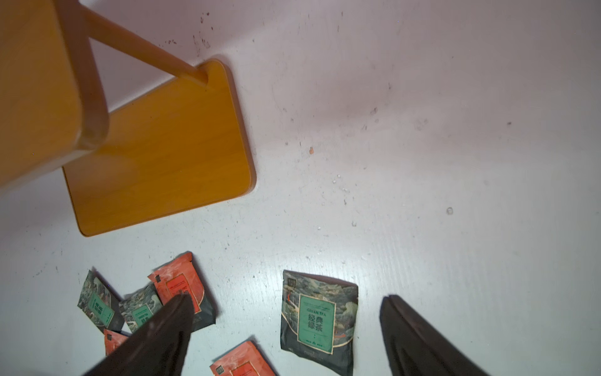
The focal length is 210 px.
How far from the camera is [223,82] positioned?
21.7 cm

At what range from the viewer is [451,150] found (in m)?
0.17

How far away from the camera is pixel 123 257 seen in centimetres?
30.5

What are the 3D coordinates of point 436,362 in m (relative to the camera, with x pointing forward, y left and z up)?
(0.061, -0.043, -0.047)

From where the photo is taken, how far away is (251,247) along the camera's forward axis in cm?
23.8

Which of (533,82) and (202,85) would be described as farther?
(202,85)

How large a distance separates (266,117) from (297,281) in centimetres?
16.4

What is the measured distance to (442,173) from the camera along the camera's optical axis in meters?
0.17

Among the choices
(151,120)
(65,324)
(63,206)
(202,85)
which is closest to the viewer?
(202,85)

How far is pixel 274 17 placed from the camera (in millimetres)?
203

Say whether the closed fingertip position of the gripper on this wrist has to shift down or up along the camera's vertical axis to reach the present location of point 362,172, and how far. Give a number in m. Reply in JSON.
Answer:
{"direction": "up", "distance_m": 0.064}

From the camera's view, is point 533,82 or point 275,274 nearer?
point 533,82

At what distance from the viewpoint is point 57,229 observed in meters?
0.34

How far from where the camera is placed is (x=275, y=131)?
0.21 metres

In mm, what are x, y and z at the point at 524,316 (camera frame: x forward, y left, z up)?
(168, -188, -96)

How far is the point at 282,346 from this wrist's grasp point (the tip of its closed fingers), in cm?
18.5

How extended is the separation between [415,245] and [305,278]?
10.9 centimetres

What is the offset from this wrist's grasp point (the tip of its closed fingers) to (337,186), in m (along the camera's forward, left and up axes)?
(0.107, -0.045, 0.052)

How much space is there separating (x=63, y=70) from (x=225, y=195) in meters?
0.15

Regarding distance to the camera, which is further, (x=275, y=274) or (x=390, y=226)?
(x=275, y=274)

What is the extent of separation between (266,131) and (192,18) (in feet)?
0.47

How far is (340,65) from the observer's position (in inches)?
7.49

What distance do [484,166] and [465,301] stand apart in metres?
0.11

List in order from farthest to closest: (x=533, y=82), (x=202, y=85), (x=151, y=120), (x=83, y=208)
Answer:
1. (x=83, y=208)
2. (x=151, y=120)
3. (x=202, y=85)
4. (x=533, y=82)

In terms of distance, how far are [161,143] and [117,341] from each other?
30.1 cm

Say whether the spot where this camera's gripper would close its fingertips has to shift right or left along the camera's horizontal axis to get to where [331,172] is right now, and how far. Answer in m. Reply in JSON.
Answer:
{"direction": "right", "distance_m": 0.039}

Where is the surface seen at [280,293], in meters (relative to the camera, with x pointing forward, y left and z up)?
(0.234, 0.011, -0.109)
